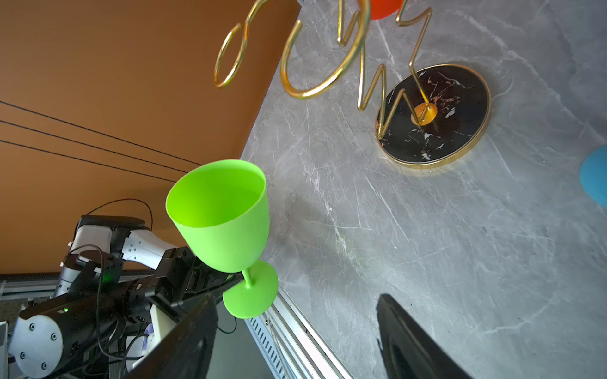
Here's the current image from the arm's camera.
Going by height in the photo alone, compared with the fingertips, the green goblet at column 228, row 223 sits higher.
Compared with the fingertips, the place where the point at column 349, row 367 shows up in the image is lower.
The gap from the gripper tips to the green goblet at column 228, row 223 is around 9.2cm.
